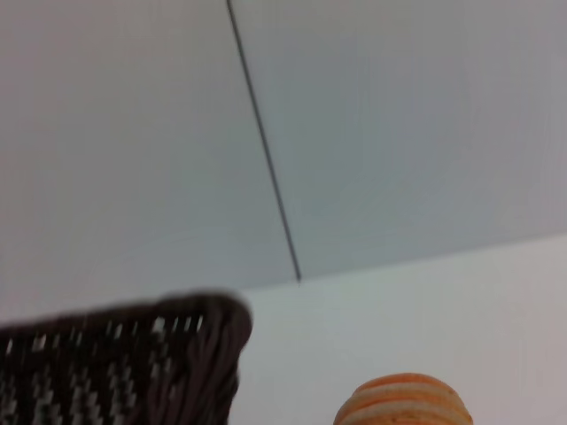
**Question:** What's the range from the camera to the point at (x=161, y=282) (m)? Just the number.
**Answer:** 0.601

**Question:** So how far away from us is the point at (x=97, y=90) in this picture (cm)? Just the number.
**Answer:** 52.9

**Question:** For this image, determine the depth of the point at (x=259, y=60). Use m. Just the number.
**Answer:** 0.514

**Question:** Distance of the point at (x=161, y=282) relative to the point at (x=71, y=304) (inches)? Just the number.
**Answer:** 4.3

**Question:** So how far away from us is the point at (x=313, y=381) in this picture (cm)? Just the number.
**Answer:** 46.2

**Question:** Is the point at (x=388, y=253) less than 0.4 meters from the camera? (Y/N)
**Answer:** N.

